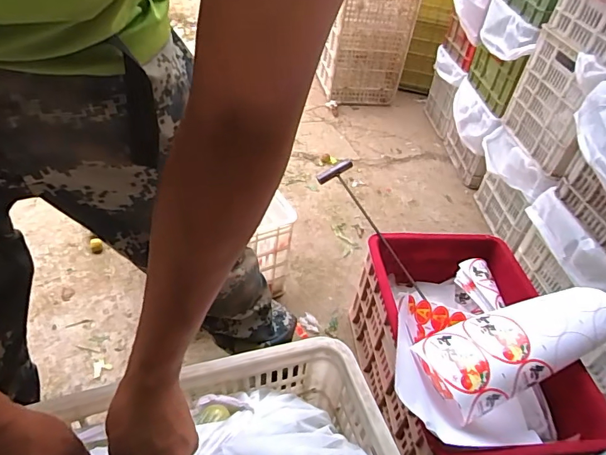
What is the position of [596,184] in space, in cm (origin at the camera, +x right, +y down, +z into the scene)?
(73.2, -10.6, 108.3)

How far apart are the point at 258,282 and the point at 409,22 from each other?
1703 mm

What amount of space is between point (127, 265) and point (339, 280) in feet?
2.03

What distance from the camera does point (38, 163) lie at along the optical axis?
49.1 cm

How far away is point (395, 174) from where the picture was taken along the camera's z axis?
1820 mm

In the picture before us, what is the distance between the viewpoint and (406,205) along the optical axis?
1.66m

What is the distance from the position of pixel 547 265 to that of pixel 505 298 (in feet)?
1.03

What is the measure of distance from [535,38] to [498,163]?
0.40 meters

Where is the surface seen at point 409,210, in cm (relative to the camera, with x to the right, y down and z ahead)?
(39.5, -6.3, 163.6)

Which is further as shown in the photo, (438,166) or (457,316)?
(438,166)

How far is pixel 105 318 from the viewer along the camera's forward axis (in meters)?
1.15

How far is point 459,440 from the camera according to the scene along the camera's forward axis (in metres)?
0.71

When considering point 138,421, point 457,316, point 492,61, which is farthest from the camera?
point 492,61

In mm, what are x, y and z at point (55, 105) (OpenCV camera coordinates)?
(-254, -126, 463)

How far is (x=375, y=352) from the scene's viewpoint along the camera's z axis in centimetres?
101.5

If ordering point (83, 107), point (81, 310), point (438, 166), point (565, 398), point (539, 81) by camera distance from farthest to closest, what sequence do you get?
point (438, 166), point (539, 81), point (81, 310), point (565, 398), point (83, 107)

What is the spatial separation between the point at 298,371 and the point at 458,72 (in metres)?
1.66

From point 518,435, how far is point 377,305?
14.80 inches

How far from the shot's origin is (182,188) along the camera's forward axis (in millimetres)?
342

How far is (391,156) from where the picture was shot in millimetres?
1924

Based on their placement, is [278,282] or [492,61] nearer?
[278,282]

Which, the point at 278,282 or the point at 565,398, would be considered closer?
the point at 565,398

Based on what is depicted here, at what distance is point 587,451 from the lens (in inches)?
28.63
